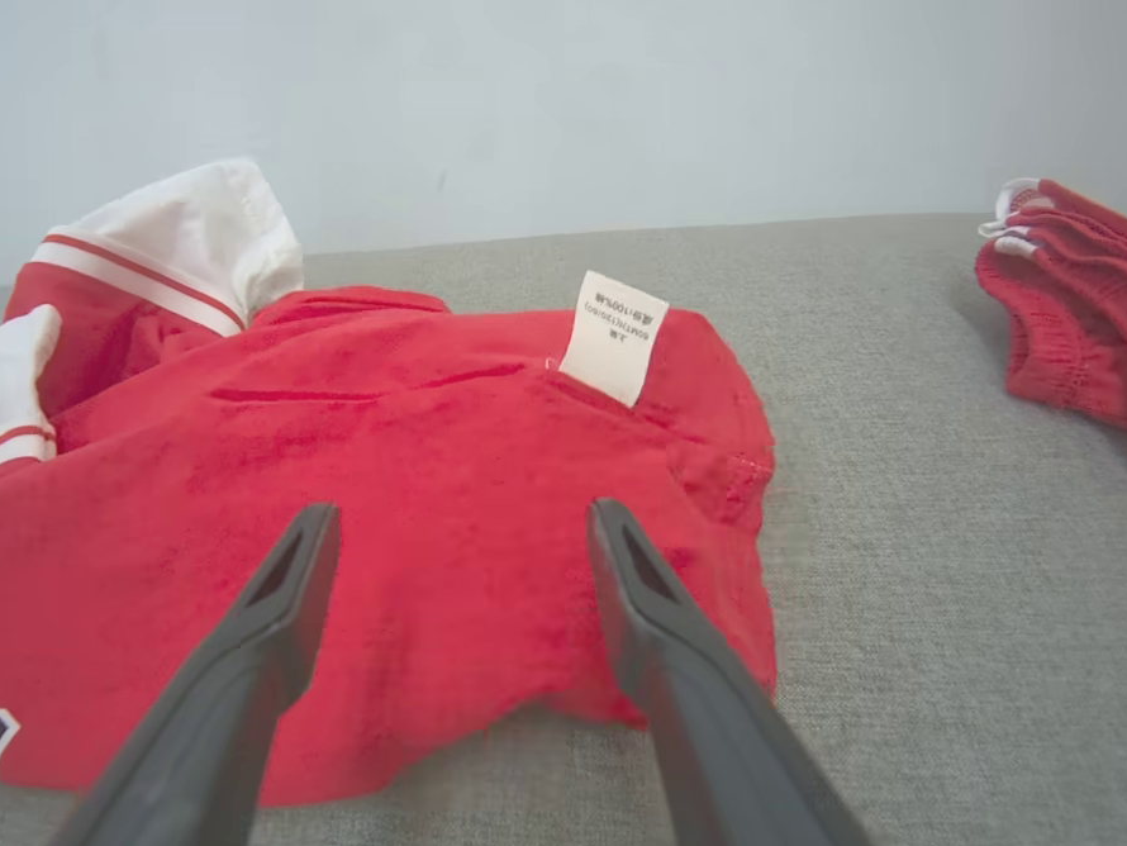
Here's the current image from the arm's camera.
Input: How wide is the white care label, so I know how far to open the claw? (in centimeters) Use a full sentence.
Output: The physical width of the white care label comes out to 2.3 cm.
